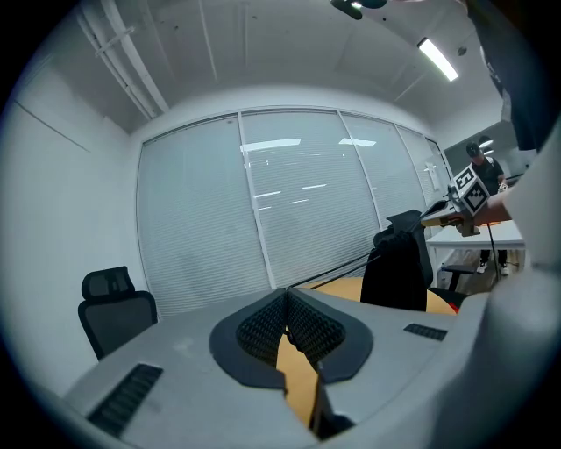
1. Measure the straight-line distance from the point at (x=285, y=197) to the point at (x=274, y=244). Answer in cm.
35.2 cm
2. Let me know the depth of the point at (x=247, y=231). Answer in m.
0.922 m
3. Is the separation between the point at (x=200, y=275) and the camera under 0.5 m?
No
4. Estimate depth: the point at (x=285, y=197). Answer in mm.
973 mm
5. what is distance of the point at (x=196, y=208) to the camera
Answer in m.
0.883 m
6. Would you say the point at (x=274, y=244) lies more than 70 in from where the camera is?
No
